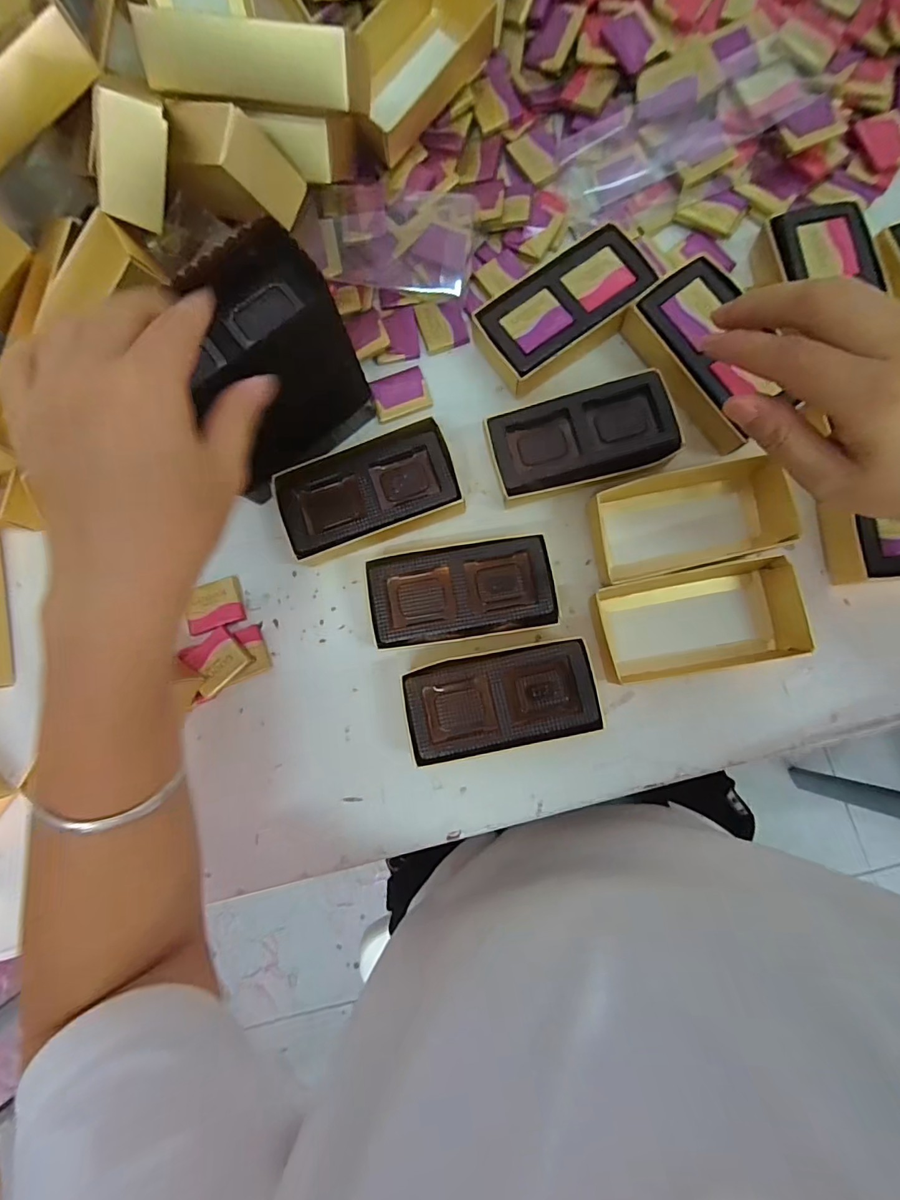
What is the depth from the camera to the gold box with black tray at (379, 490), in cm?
33.0
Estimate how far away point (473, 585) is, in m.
0.30
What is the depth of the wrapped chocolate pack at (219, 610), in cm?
33.8
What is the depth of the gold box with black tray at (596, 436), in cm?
31.7
